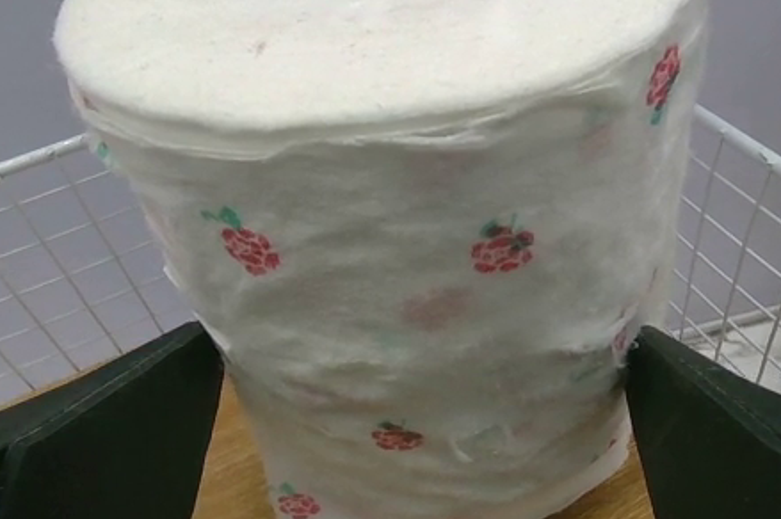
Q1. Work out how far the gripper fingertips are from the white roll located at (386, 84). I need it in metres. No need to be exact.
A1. About 0.08 metres from the white roll located at (386, 84).

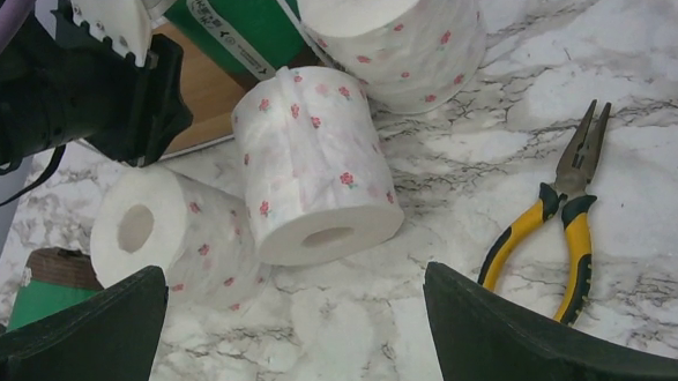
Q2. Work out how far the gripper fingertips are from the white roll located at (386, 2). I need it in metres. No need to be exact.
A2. About 0.21 metres from the white roll located at (386, 2).

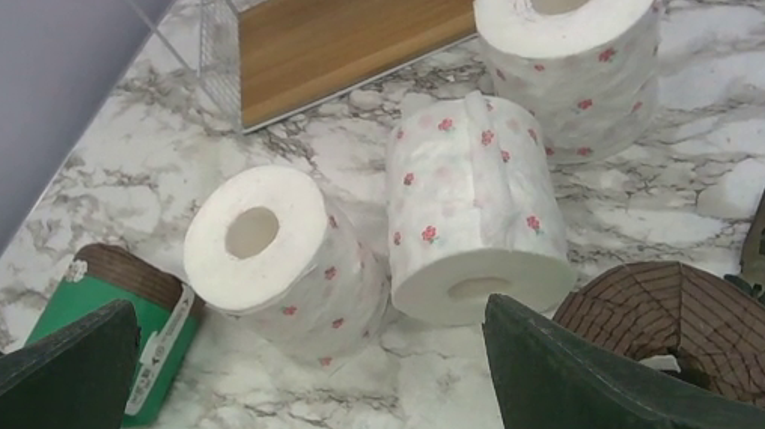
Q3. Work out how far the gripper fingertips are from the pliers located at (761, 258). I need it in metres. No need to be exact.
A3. About 0.33 metres from the pliers located at (761, 258).

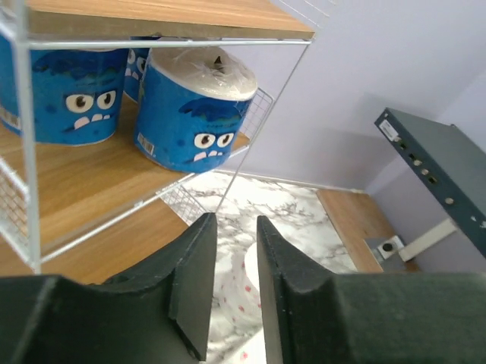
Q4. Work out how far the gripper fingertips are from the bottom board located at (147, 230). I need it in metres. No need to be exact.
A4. About 0.43 metres from the bottom board located at (147, 230).

